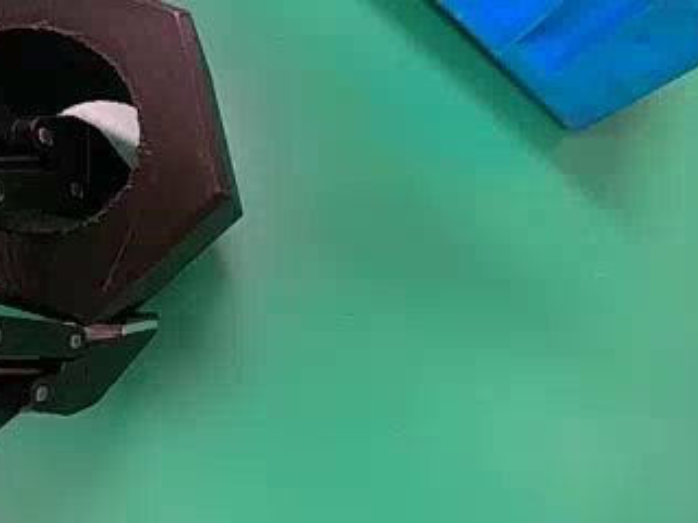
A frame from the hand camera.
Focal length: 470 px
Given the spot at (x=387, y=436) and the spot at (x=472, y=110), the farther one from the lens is the spot at (x=472, y=110).
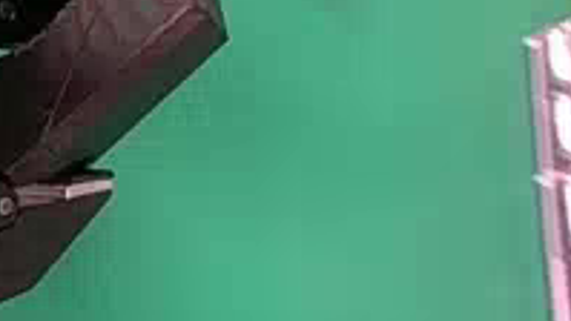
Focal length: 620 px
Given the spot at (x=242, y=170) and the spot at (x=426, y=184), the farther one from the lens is the spot at (x=426, y=184).
